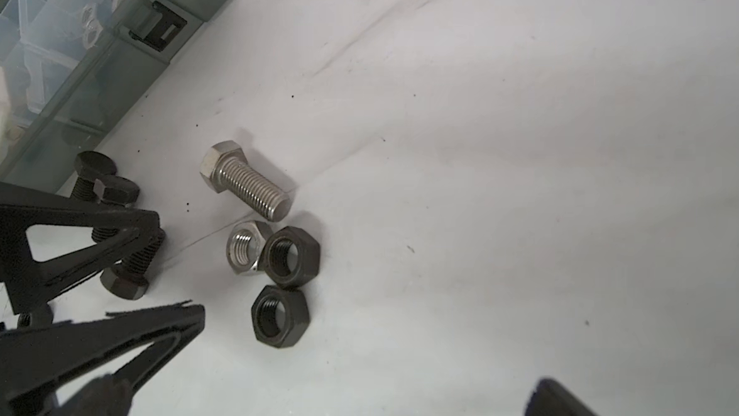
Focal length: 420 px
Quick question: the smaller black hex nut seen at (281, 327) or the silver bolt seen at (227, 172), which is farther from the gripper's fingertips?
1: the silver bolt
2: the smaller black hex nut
1: the silver bolt
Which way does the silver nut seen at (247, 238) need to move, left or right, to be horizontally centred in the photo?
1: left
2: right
2: right
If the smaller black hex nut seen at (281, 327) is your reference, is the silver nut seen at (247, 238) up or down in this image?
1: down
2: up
2: up
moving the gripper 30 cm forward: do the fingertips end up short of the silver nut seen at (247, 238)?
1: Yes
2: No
2: No
